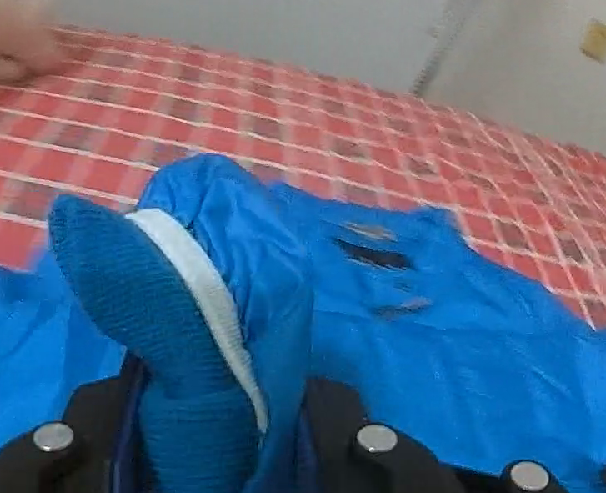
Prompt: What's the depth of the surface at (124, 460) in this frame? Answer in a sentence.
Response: In camera coordinates, the surface at (124, 460) has a depth of 7.5cm.

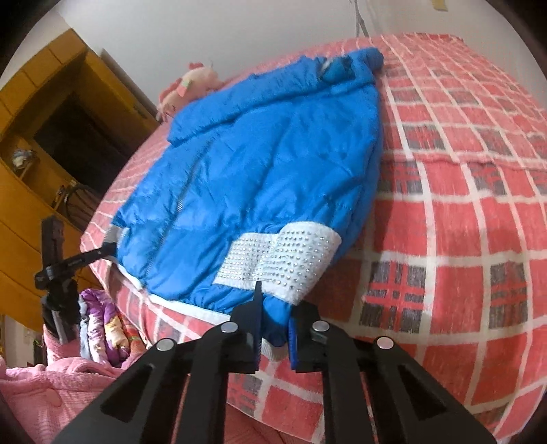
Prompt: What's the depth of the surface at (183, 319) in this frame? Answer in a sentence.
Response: In camera coordinates, the surface at (183, 319) has a depth of 18.4cm.

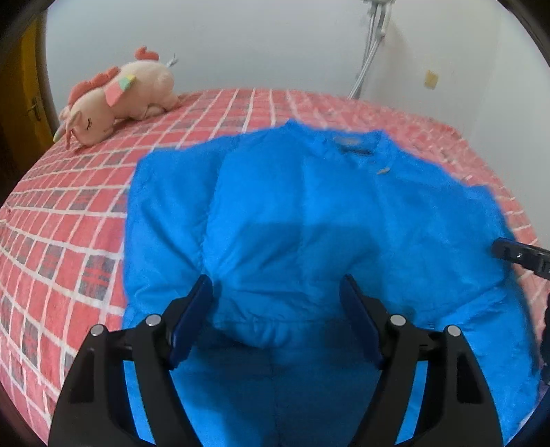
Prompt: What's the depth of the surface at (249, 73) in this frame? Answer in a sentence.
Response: In camera coordinates, the surface at (249, 73) has a depth of 77.8cm.

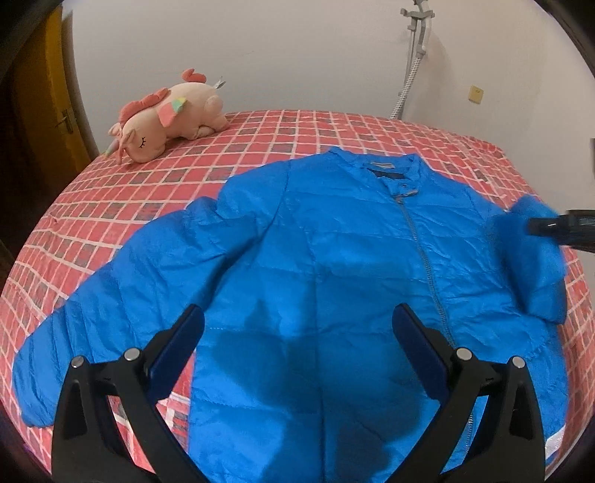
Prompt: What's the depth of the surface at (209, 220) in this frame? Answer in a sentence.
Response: In camera coordinates, the surface at (209, 220) has a depth of 23.6cm.

